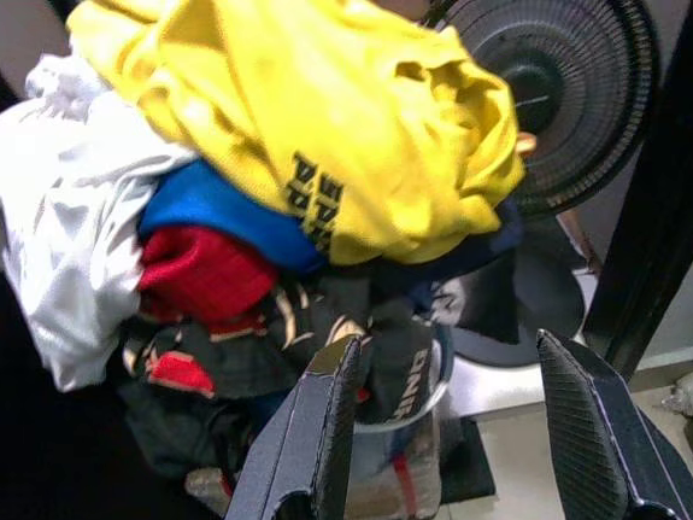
Q: If I pad the canvas so the fan ends up centred, which side needs the extra padding, left or right?
A: right
Q: Which image half, right or left, should the arm drop a lid in so it is on the other side from the red garment at pixel <206, 276>?
A: right
